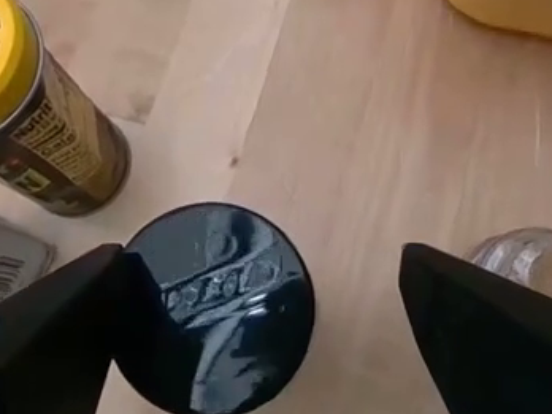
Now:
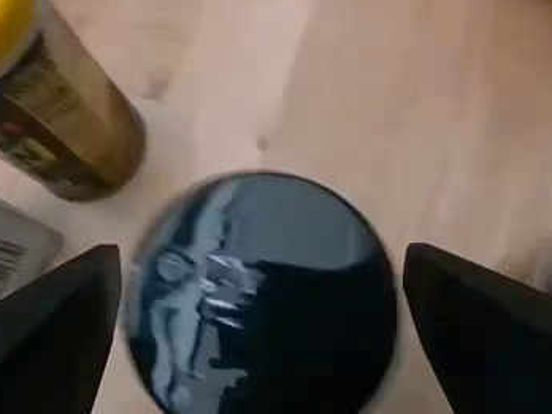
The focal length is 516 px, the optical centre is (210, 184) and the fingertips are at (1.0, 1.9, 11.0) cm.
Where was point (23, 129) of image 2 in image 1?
[24, 162]
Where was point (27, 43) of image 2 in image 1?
[29, 94]
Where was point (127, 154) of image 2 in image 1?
[114, 173]
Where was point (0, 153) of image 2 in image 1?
[4, 182]
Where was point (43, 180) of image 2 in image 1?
[40, 201]
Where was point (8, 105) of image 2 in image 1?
[13, 145]
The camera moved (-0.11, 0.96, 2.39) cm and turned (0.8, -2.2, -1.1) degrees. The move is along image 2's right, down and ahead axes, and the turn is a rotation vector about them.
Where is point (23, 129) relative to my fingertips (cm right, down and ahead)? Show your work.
Match in image 1: (24, 162)
Lens distortion: small
Without the rotation = (24, 162) rotated by (-0.8, 2.2, 1.1) degrees = (47, 166)
Shift in y = 166 - 129 = 37 px
Pixels from centre = 166 - 184 = -18 px
Depth = (focal length · move down - pixels from centre · move ahead) / shift = (516 · 0.96 - (-18) · 2.39) / 37 = (495.36 - (-43.02)) / 37 = 538.38 / 37 = 14.6 cm
Right of the camera = (x - centre x) · depth / focal length = (23 - 210) · 14.6 / 516 = -5.3 cm
Down from the camera = (y - centre y) · depth / focal length = (129 - 184) · 14.6 / 516 = -1.6 cm
From the fingertips = (right, down, depth) - fingertips = (-5.3, -1.6, 14.6) - (1.0, 1.9, 11.0) = (-6.3, -3.5, 3.6) cm
Would closing now pinch that exact spot? no
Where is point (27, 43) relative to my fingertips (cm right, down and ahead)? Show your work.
Match in image 1: (29, 94)
Lens distortion: small
Without the rotation = (29, 94) rotated by (-0.8, 2.2, 1.1) degrees = (53, 99)
Shift in y = 99 - 43 = 56 px
Pixels from centre = 99 - 184 = -85 px
Depth = (focal length · move down - pixels from centre · move ahead) / shift = (516 · 0.96 - (-85) · 2.39) / 56 = (495.36 - (-203.15)) / 56 = 698.51 / 56 = 12.5 cm
Right of the camera = (x - centre x) · depth / focal length = (27 - 210) · 12.5 / 516 = -4.4 cm
Down from the camera = (y - centre y) · depth / focal length = (43 - 184) · 12.5 / 516 = -3.4 cm
From the fingertips = (right, down, depth) - fingertips = (-4.4, -3.4, 12.5) - (1.0, 1.9, 11.0) = (-5.4, -5.3, 1.5) cm
Would closing now pinch that exact spot? no
